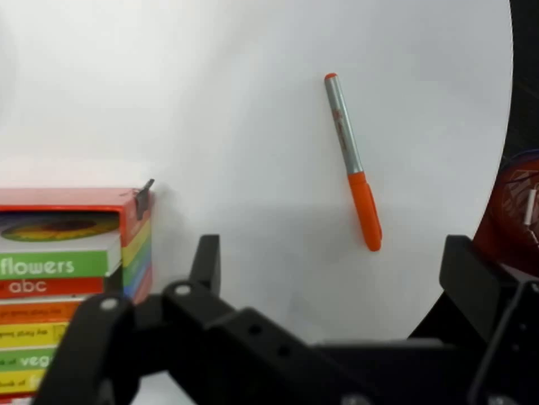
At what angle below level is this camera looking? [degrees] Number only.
79
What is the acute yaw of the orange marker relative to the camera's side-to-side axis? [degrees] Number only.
72
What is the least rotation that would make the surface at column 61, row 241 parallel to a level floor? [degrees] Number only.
87
